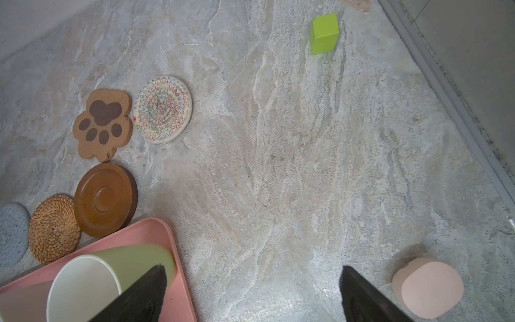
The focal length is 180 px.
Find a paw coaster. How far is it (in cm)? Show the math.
Position in the image: (102, 125)
Endpoints: (99, 161), (106, 89)
Size in the image = sqrt((106 - 99)^2 + (161 - 89)^2) = 72 px
Real size: about 12.3 cm
Depth = focal length * real size / size in the image = 180 * 12.3 / 72 = 30.8 cm
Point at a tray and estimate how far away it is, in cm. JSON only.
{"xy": [151, 229], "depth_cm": 27.5}
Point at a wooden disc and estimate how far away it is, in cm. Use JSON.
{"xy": [106, 193], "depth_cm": 29.8}
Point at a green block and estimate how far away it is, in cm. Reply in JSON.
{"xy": [324, 32], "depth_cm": 24.0}
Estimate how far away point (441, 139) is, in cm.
22.5
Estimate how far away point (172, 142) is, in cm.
29.4
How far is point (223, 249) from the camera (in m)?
0.255
